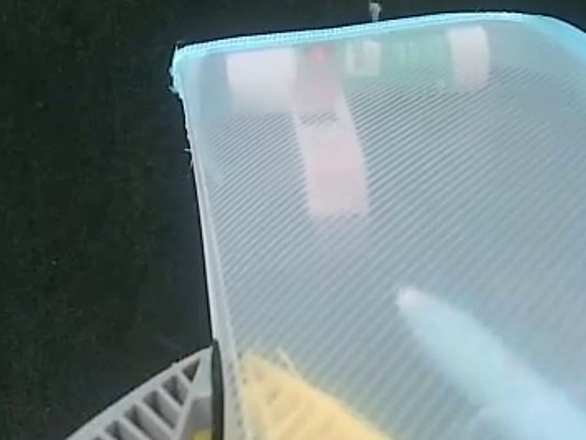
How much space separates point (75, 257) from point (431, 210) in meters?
0.11

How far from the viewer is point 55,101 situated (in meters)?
0.23

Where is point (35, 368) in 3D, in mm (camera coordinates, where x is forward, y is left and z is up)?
(228, 78, -45)

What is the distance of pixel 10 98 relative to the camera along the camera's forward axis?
230 mm

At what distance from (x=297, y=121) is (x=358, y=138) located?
0.069ft

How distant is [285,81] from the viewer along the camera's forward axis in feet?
0.79

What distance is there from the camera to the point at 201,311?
9.06 inches

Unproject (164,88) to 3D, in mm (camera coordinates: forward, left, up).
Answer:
(232, 39, 40)

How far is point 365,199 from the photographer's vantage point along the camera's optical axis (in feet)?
0.72

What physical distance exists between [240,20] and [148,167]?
0.173 ft

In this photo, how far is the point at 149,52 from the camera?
0.23m

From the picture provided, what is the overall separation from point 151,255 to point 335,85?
0.08m

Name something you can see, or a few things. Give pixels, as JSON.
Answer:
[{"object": "mesh", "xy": [515, 394]}, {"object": "pouch wall", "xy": [497, 210]}]

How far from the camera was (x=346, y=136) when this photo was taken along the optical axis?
236mm

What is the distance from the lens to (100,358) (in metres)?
0.23
